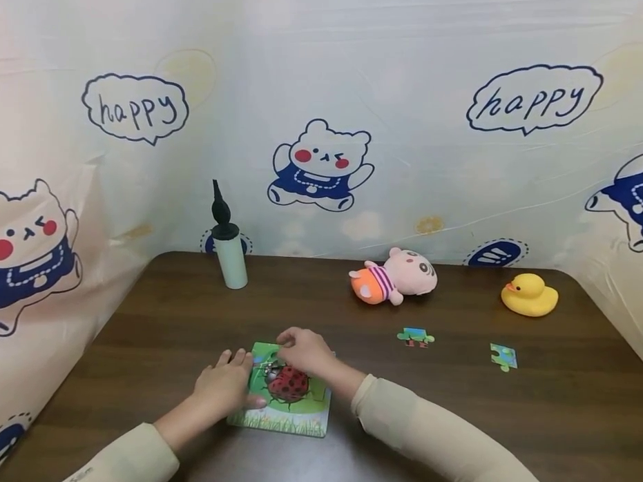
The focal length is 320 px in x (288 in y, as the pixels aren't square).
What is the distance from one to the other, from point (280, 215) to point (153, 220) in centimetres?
27.1

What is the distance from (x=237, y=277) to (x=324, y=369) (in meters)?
0.35

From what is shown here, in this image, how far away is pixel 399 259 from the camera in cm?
69.1

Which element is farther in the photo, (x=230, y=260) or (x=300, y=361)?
(x=230, y=260)

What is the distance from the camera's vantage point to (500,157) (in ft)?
1.85

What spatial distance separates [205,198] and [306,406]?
1.574 feet

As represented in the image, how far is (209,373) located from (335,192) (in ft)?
1.35

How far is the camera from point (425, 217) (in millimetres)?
680

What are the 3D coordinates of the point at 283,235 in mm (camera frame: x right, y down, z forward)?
(-88, -14, 761)

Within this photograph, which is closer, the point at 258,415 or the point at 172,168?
the point at 258,415

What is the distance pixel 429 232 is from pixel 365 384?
0.41 m

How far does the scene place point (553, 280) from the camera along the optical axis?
767mm

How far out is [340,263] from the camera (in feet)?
2.69

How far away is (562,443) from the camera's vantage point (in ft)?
1.53

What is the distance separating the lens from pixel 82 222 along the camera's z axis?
0.56 m

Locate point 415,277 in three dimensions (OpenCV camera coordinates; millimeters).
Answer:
(192, 82, 663)

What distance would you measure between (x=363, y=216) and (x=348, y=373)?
1.221ft

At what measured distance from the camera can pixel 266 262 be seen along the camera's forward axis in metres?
0.82

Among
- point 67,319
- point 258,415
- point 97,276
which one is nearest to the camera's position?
point 258,415

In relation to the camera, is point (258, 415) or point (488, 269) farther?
point (488, 269)

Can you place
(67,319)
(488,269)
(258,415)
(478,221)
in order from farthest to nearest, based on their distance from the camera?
(488,269) → (478,221) → (67,319) → (258,415)

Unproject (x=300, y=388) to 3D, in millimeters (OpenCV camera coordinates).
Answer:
(-34, 266, 531)

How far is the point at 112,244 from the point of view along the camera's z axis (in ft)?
2.23
